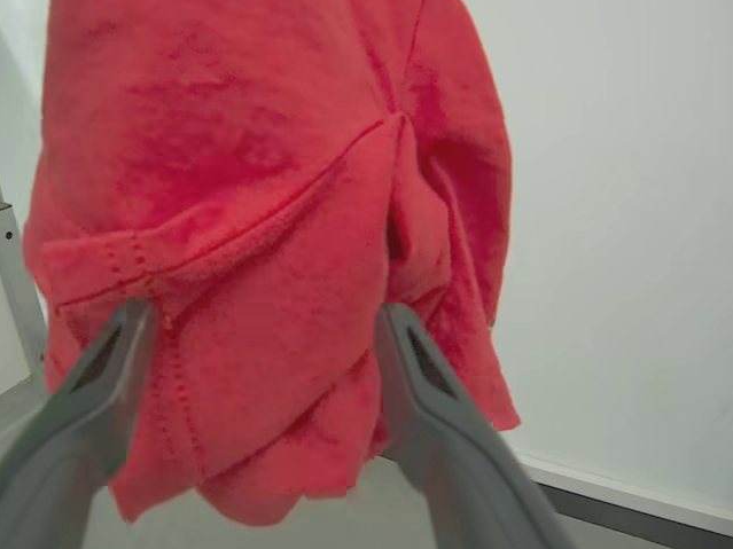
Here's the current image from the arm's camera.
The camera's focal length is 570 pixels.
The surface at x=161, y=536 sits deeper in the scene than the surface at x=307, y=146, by 21.9 inches.
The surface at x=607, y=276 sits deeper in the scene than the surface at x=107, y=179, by 19.6 inches.
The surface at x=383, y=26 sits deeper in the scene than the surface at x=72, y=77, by 1.3 inches.
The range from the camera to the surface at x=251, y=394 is 4.6 inches.
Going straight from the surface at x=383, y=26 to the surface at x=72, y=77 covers 2.9 inches.
